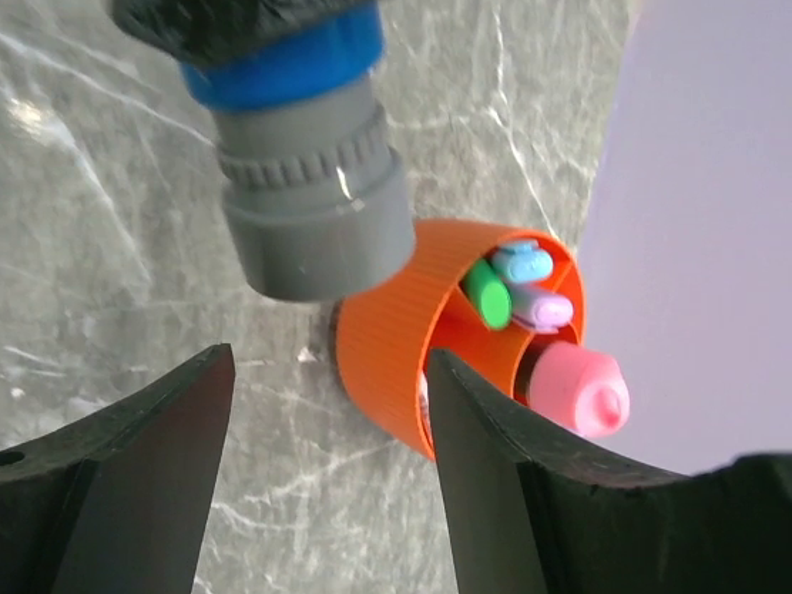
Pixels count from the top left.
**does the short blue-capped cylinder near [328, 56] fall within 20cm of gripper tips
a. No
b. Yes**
b. Yes

